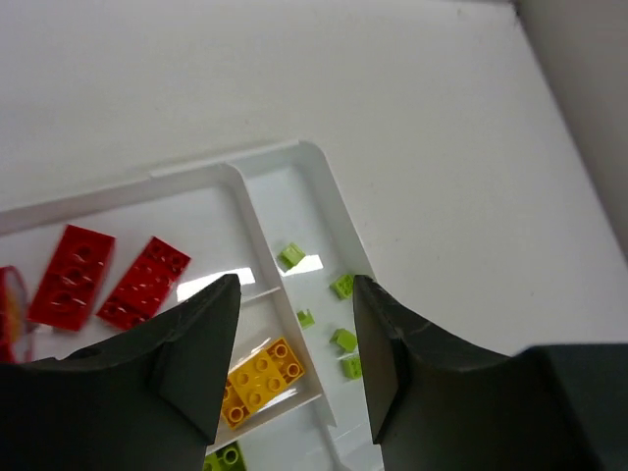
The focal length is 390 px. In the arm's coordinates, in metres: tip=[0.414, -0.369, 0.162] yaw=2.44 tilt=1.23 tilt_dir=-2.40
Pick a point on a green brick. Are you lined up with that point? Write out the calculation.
Green brick: pixel (343, 285)
Spot straight below the gripper: (238, 324)
Gap right in the image: about 0.084 m
Gap up in the image: about 0.033 m
Image right, in the arm's axes = (cos(yaw), sin(yaw)) = (cos(2.44), sin(2.44)) = (-0.764, 0.645)
Image up, in the arm's axes = (-sin(yaw), cos(yaw)) = (-0.645, -0.764)
Move = gap right * image right + gap up * image up = 0.084 * (-0.764, 0.645) + 0.033 * (-0.645, -0.764) = (-0.085, 0.029) m
New position = tip + move = (0.414, -0.369) + (-0.085, 0.029) = (0.329, -0.340) m
Length of the move = sqrt((-0.085)^2 + 0.029^2) = 0.090 m
Lined up (within 0.02 m)? 0.090 >= 0.02, so no
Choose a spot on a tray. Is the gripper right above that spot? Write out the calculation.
Tray: pixel (230, 210)
Spot straight below the gripper: (238, 324)
Gap right in the image: about -0.012 m
Gap up in the image: about 0.089 m
Image right, in the arm's axes = (cos(yaw), sin(yaw)) = (cos(2.44), sin(2.44)) = (-0.764, 0.645)
Image up, in the arm's axes = (-sin(yaw), cos(yaw)) = (-0.645, -0.764)
Move = gap right * image right + gap up * image up = -0.012 * (-0.764, 0.645) + 0.089 * (-0.645, -0.764) = (-0.048, -0.076) m
New position = tip + move = (0.414, -0.369) + (-0.048, -0.076) = (0.366, -0.445) m
Length of the move = sqrt((-0.048)^2 + (-0.076)^2) = 0.090 m
Lined up (within 0.02 m)? 0.090 >= 0.02, so no
